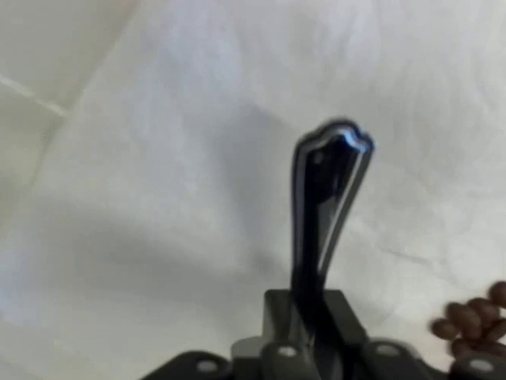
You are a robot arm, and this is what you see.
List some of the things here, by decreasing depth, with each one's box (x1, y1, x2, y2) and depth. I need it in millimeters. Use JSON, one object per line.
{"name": "brown bean", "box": [431, 318, 460, 340], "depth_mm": 190}
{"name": "brown bean", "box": [446, 302, 482, 340], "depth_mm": 186}
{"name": "brown bean", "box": [467, 298, 501, 329], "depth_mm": 183}

